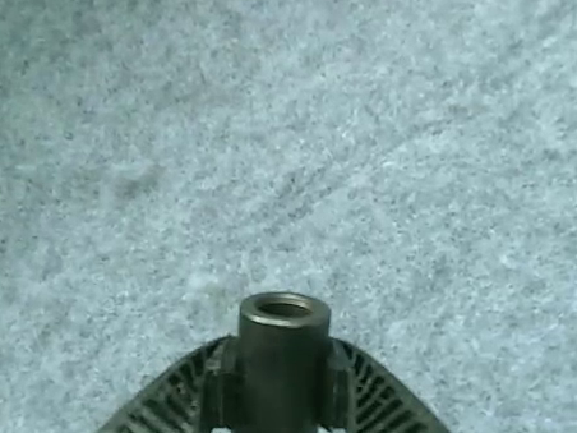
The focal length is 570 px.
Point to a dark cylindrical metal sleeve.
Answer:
(280, 322)

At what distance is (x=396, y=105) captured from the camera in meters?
0.177

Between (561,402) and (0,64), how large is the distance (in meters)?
0.222

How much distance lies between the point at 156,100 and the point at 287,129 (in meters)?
0.049

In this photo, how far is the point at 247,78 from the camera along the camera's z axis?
0.194 meters

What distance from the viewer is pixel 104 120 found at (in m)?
0.206

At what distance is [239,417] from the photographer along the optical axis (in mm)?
115

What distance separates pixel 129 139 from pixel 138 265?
44 millimetres

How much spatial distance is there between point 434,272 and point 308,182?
4.8 centimetres

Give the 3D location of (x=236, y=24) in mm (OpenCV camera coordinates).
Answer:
(-17, -65, 201)

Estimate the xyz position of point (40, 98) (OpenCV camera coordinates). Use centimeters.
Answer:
(-9.0, -4.2, 21.6)

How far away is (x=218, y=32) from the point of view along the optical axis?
0.663ft

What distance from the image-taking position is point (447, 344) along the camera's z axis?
6.07 inches

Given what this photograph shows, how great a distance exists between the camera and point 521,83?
0.550ft

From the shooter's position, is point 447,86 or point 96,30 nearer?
point 447,86

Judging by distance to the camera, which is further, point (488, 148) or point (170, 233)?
point (170, 233)

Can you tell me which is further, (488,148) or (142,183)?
(142,183)

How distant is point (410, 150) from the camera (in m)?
0.172
